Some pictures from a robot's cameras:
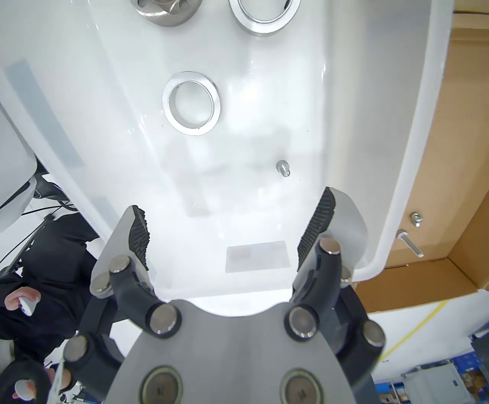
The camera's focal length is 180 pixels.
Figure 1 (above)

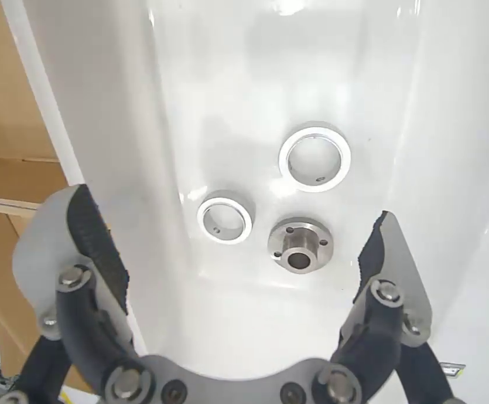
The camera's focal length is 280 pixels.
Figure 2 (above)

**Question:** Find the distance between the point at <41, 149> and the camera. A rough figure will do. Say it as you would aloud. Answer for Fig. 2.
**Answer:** twenty-six centimetres

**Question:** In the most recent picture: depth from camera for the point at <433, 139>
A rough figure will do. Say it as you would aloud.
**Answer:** nineteen centimetres

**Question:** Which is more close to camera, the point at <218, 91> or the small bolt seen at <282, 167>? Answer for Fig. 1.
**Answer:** the point at <218, 91>

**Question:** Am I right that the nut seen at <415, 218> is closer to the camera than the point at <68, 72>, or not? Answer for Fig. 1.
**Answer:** no

